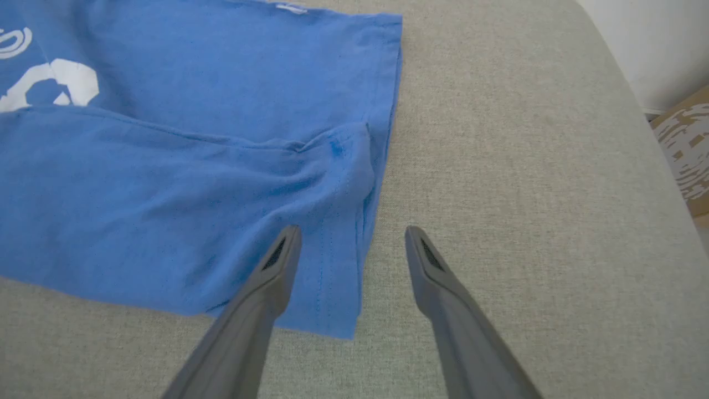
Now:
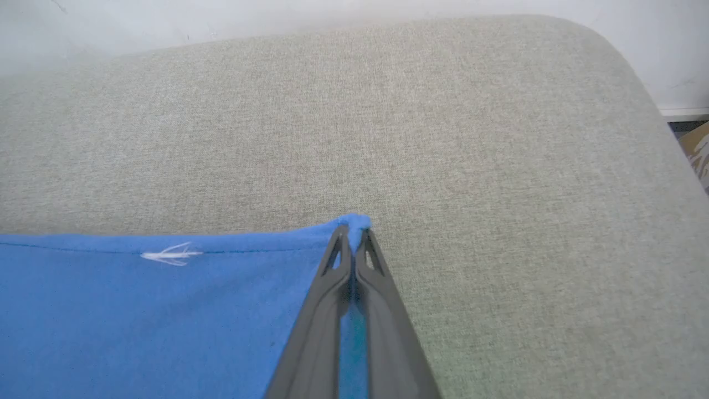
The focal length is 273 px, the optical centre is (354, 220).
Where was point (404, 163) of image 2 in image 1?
[431, 18]
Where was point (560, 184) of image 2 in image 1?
[530, 49]
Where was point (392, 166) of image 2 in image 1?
[423, 18]
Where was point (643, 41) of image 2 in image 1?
[607, 30]
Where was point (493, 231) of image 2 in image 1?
[485, 60]
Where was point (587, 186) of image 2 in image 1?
[547, 55]
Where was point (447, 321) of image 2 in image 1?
[453, 94]
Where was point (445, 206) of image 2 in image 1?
[456, 43]
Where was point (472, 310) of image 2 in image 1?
[469, 92]
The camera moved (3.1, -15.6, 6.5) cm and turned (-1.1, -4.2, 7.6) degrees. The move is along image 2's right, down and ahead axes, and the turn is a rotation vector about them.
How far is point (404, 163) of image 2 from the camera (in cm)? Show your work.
In image 1: (431, 18)
Lens distortion: small
With the camera's turn undone = (431, 18) rotated by (1.1, 4.2, -7.6) degrees = (425, -5)
Shift in y = -5 - 163 = -168 px
Pixels from centre = -5 - 220 = -225 px
Depth = (focal length * move down - pixels from centre * move ahead) / shift = (273 * (-15.6) - (-225) * 6.5) / (-168) = (-4258.8 - (-1462.5)) / (-168) = -2796.3 / (-168) = 16.6 cm
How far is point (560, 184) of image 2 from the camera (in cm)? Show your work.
In image 1: (530, 49)
Lens distortion: small
With the camera's turn undone = (530, 49) rotated by (1.1, 4.2, -7.6) degrees = (536, 8)
Shift in y = 8 - 184 = -176 px
Pixels from centre = 8 - 220 = -212 px
Depth = (focal length * move down - pixels from centre * move ahead) / shift = (273 * (-15.6) - (-212) * 6.5) / (-176) = (-4258.8 - (-1378)) / (-176) = -2880.8 / (-176) = 16.4 cm
